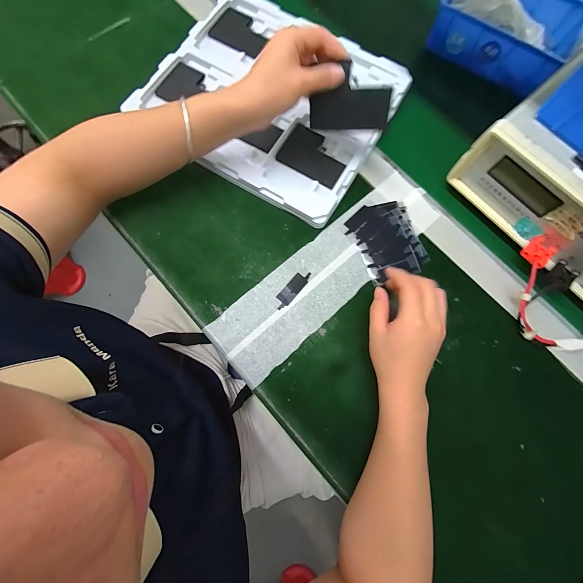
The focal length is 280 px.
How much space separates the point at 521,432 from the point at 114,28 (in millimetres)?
802

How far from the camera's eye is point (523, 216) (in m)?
0.340

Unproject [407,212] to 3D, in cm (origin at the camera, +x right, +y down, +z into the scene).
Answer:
(15.8, -10.8, 37.8)

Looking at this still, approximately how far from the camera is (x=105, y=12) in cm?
43.0

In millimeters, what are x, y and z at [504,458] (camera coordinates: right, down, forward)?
(241, 189, 312)

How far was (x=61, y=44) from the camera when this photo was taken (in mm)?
428

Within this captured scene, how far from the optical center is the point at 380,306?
292mm

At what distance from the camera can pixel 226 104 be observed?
0.926 ft

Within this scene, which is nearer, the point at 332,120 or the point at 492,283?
the point at 332,120

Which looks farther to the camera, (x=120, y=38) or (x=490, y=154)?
(x=120, y=38)

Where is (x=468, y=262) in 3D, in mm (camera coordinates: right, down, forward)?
(237, -39, 370)

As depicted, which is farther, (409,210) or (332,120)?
(409,210)

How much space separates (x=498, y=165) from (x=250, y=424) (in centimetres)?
53.3

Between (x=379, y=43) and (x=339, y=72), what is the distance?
282 mm

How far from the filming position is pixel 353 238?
0.368 m

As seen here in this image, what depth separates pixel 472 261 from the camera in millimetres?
370

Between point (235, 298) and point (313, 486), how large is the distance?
1.300 feet

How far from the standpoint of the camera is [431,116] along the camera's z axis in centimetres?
45.6

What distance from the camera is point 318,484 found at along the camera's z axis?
498 mm

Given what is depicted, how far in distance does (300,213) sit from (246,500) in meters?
0.502

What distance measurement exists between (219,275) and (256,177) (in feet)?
0.448
